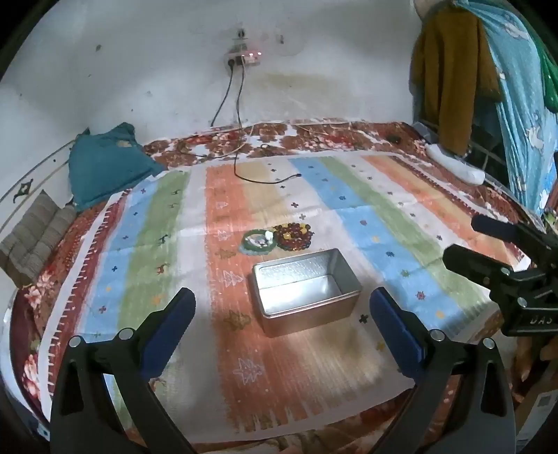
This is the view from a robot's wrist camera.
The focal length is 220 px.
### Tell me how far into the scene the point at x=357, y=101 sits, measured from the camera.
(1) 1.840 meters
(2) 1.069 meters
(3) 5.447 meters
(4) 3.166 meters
2

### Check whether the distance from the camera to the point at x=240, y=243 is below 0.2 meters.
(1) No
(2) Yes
1

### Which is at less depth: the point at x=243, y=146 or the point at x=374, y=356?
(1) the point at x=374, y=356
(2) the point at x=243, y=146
1

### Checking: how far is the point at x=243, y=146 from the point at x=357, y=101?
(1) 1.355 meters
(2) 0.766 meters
2

